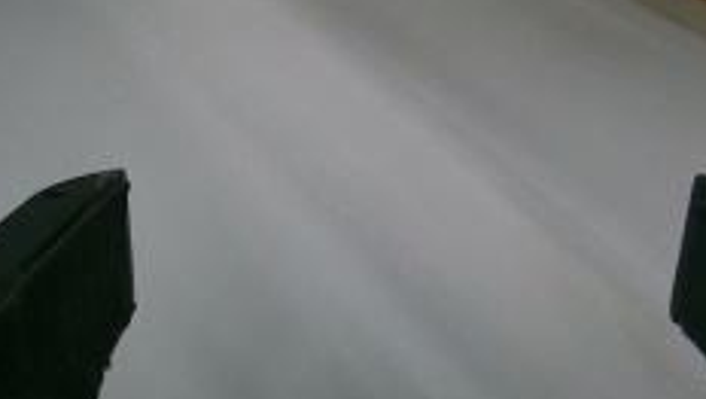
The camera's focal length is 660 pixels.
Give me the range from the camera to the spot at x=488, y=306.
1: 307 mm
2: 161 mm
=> 2: 161 mm
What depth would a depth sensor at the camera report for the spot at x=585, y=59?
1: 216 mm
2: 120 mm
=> 1: 216 mm
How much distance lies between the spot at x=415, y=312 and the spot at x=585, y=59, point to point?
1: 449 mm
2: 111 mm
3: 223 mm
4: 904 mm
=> 2: 111 mm
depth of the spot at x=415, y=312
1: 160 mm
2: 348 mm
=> 1: 160 mm
